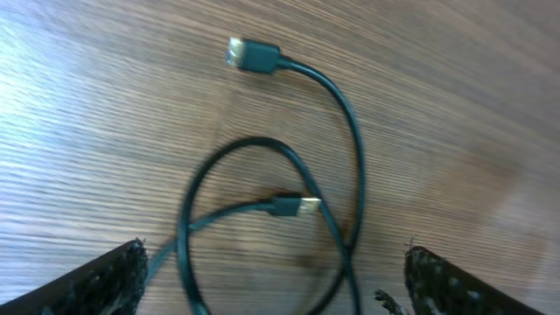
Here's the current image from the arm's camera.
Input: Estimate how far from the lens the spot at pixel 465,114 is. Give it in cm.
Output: 23.8 cm
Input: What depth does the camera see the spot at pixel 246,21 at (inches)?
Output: 6.6 in
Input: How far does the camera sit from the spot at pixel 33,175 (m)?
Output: 0.134 m
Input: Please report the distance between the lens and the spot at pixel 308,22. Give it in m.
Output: 0.183 m
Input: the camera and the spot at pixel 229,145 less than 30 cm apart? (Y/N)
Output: Y
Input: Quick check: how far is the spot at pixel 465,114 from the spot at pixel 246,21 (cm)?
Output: 19.6 cm
